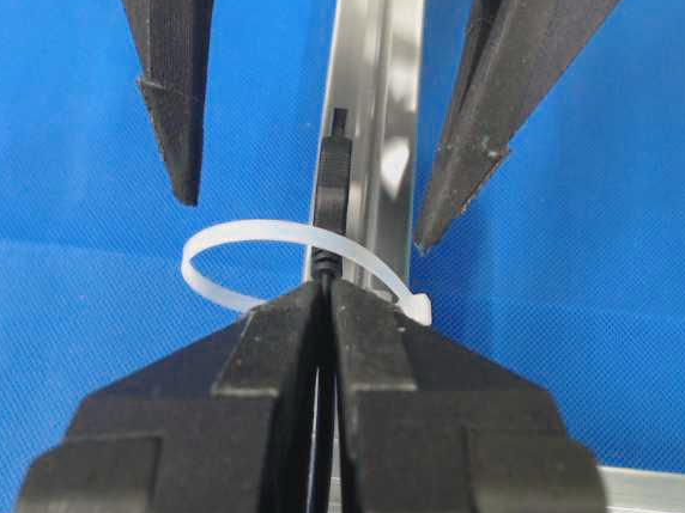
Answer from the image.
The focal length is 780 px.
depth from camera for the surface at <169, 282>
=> roughly 244mm
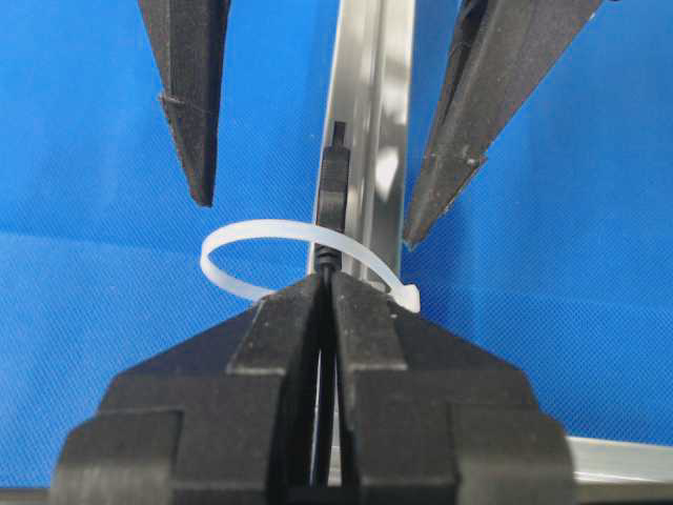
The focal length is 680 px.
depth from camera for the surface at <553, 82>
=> roughly 293mm
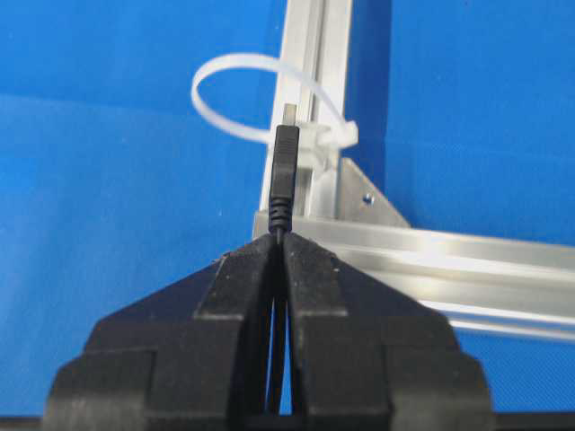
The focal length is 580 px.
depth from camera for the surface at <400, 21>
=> roughly 301mm
